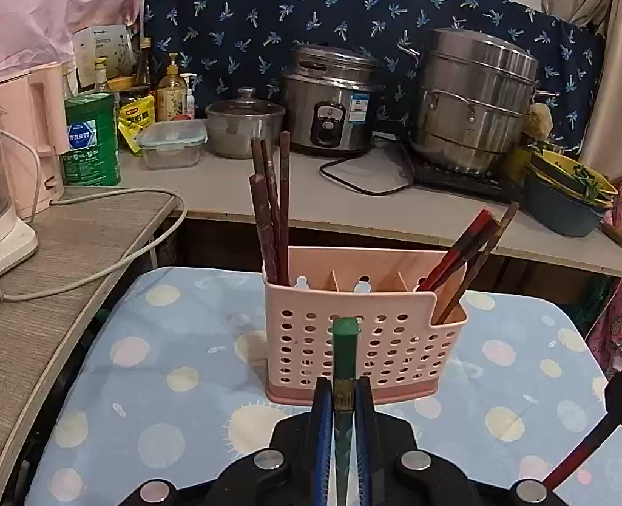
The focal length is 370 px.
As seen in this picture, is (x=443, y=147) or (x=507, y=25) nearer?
(x=443, y=147)

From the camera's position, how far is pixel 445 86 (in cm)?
70.2

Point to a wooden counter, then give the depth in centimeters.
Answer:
(57, 259), 41.5 centimeters

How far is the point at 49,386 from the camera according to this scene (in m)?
0.27

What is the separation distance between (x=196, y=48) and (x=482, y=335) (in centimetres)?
110.9

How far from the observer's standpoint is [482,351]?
1.401 ft

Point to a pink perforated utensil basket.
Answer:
(359, 333)

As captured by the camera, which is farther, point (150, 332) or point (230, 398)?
point (150, 332)

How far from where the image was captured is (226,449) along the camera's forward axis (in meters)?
0.30

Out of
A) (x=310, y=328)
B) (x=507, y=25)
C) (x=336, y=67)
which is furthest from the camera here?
(x=507, y=25)

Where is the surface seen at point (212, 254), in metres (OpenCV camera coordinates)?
(-0.209, 0.001, 0.771)

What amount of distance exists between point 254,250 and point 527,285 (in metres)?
0.64

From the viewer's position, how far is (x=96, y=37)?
0.76 m

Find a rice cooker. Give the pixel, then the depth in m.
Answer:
(333, 98), 0.794 m

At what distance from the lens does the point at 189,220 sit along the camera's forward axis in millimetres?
725

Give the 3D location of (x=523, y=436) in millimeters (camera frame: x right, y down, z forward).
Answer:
(226, 193, 316)

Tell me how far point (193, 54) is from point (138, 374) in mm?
1023

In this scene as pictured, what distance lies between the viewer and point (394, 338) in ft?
1.01

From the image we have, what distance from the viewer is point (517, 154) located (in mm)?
841

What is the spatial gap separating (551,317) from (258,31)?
1047 mm
